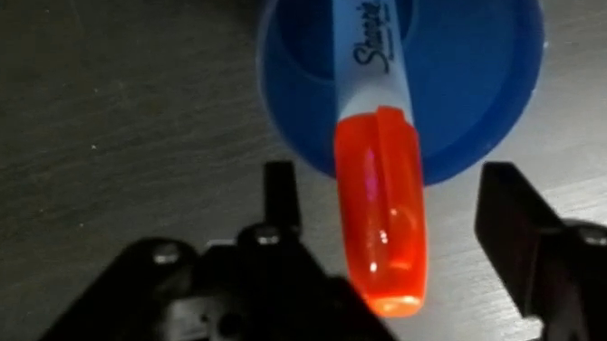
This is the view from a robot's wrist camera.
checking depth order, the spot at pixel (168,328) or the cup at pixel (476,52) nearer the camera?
spot at pixel (168,328)
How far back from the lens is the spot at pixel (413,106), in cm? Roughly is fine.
22
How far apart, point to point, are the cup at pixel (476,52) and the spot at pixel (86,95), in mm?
140
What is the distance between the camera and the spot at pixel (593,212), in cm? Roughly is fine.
29
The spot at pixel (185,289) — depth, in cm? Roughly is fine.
11
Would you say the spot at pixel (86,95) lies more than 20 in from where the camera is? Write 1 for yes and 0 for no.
0
